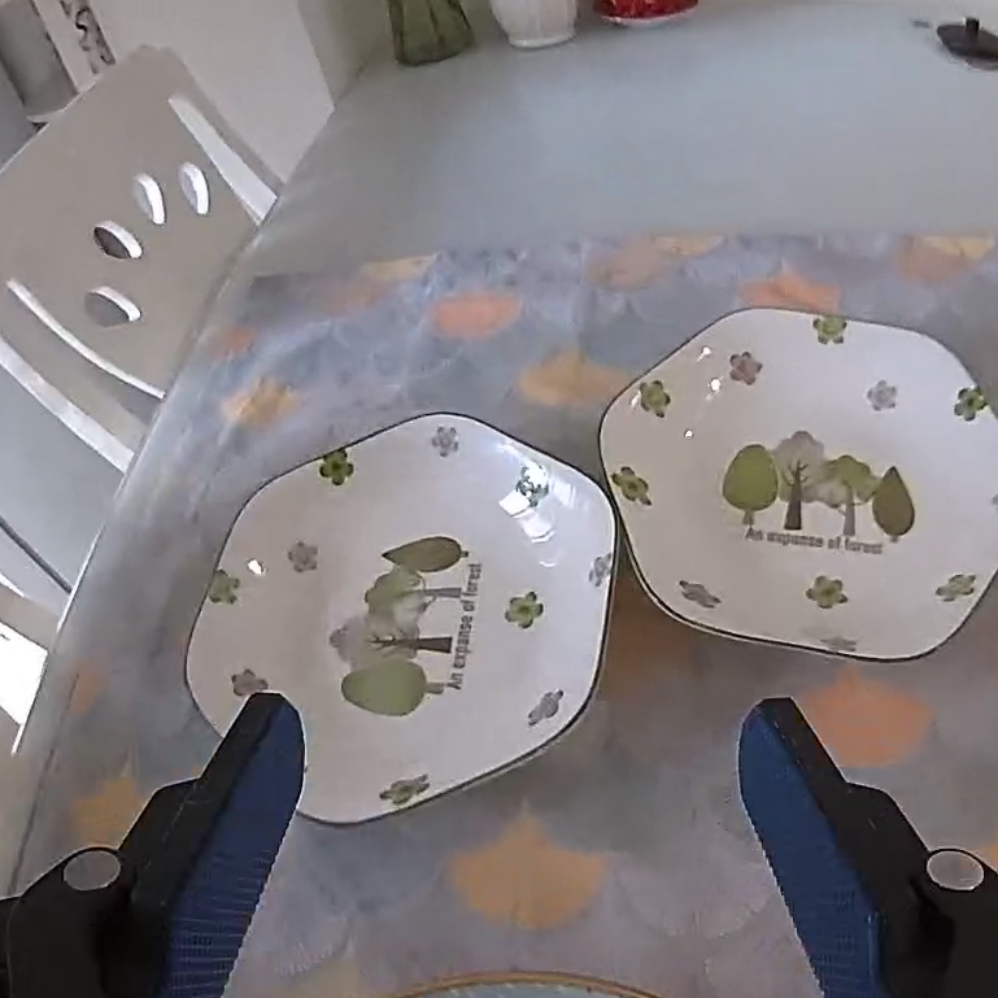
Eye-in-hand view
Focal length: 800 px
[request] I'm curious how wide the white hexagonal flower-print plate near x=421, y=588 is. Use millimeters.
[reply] 192mm
